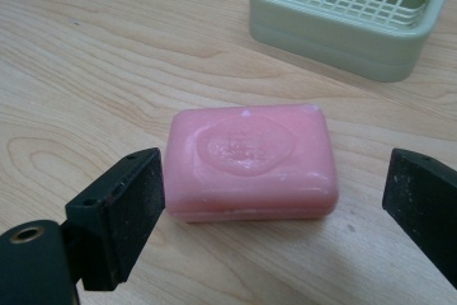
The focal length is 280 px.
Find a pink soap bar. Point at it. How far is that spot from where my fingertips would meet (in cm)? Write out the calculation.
Where the fingertips would meet: at (272, 168), depth ~ 11.2 cm
Pink soap bar: at (250, 164), depth ~ 11.9 cm
Ahead = object depth - fingertip depth = 11.9 - 11.2 = 0.7 cm
Right of the fingertips ~ -0.9 cm
Down from the fingertips ~ -0.1 cm
Distance = sqrt(ahead**2 + right**2 + down**2) = sqrt(0.7**2 + (-0.9)**2 + (-0.1)**2) = 1.1 cm
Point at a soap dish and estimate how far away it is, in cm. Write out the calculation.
Location: (362, 34)
Edge pixels: (259, 40), (424, 40)
Size in pixels = 424 - 259 = 165 px
True size ~ 10.6 cm
Distance = focal length * true size / size in pixels = 280 * 10.6 / 165 = 18.0 cm
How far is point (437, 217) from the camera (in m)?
0.073
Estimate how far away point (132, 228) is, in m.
0.074
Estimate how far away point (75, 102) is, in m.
0.184
